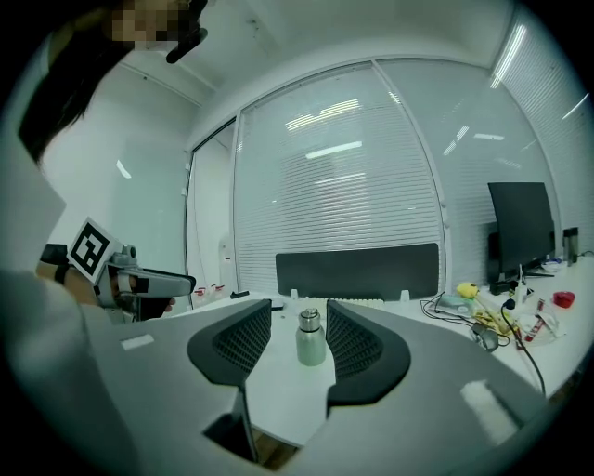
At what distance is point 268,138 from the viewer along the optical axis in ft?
2.869

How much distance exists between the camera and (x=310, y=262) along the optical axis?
26.61 inches

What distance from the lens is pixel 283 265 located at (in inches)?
29.05

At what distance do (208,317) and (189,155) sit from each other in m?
2.130

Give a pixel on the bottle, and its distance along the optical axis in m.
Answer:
(310,339), 0.271 m

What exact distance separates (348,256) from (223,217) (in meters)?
1.943

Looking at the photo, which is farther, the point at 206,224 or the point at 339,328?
the point at 206,224

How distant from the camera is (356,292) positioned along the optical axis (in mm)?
582

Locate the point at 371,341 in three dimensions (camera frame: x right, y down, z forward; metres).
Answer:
(0.040, 0.059, 0.060)

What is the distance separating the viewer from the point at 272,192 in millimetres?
834

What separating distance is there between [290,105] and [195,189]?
1455mm

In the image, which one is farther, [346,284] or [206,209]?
[206,209]

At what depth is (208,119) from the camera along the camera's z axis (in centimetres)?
124.9

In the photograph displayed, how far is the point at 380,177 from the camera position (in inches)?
23.18

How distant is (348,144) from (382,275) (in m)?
0.675

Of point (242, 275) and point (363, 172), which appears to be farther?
point (242, 275)

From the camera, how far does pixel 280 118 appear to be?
0.844 m

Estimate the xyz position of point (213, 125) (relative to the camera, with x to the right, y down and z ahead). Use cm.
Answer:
(-92.1, -119.3, 117.3)
